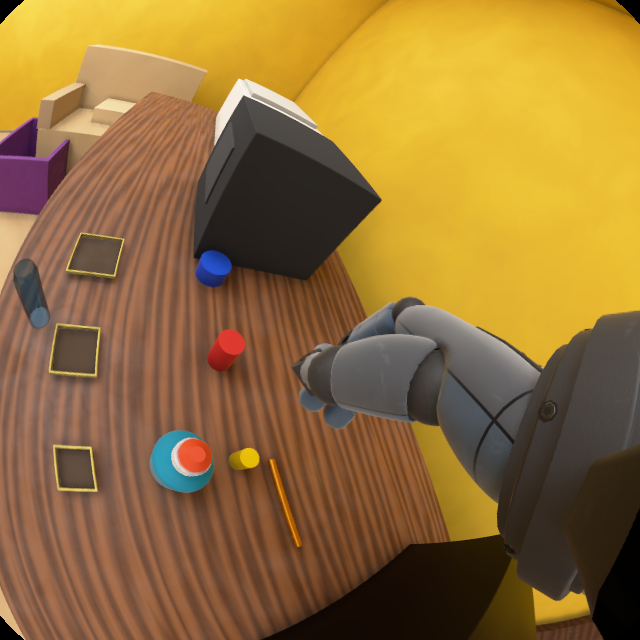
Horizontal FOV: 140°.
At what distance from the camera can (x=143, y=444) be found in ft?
0.697

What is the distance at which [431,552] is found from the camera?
0.852ft

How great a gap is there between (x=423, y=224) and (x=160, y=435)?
929mm

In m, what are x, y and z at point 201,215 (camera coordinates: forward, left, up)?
(0.392, 0.202, 0.178)

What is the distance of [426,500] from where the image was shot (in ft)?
1.307

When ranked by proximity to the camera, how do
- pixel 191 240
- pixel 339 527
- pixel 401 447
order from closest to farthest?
1. pixel 339 527
2. pixel 191 240
3. pixel 401 447

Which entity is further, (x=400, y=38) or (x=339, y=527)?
(x=400, y=38)

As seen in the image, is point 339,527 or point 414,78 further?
point 414,78

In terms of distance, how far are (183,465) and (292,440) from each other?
0.721ft

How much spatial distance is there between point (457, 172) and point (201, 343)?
3.034ft

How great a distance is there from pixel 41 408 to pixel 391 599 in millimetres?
447

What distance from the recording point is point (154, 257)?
0.343 metres

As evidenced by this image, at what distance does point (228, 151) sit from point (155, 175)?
0.848 feet

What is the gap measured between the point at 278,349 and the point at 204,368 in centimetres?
12.6

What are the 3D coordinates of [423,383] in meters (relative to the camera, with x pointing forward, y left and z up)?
(0.066, -0.028, -0.017)

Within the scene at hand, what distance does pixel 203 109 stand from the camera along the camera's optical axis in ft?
2.667

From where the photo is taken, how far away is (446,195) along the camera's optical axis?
2.498 feet

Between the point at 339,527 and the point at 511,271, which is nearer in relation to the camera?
the point at 339,527

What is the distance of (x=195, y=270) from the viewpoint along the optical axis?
1.255 ft

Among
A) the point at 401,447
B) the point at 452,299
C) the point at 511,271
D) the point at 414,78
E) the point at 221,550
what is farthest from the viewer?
the point at 414,78

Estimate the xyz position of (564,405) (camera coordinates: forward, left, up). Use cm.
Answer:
(2.8, -4.0, -1.4)

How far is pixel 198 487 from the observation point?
0.157m

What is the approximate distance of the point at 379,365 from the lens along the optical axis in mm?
75
